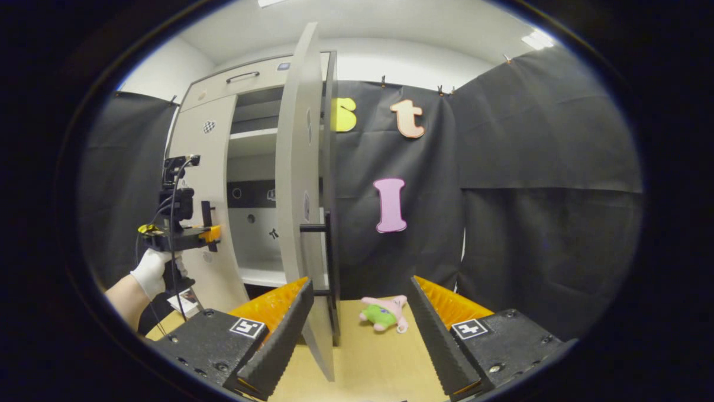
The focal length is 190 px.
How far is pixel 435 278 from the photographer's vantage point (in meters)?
1.031

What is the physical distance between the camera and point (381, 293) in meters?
1.013

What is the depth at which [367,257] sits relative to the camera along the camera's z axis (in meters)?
0.993

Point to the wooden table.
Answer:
(370, 363)

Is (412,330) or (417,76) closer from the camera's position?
(412,330)

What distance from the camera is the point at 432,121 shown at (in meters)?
0.990

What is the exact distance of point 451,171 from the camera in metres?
1.007

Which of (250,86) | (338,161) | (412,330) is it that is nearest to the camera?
(250,86)

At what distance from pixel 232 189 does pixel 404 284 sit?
3.589 feet

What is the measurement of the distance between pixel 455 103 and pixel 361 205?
3.151 feet

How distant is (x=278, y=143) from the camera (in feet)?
0.535

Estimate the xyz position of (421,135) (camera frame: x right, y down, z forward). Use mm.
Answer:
(370, -433, 991)

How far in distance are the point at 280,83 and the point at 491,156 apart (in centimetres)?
94.4

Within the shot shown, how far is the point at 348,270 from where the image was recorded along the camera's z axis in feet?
3.228

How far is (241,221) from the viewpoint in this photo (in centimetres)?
71.2

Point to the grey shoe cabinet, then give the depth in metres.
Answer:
[258, 80], 0.375 metres

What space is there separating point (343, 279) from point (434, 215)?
65.8 centimetres

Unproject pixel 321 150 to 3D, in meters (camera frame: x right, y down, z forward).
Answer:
(-0.077, -0.126, 0.395)

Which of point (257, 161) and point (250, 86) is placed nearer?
point (250, 86)
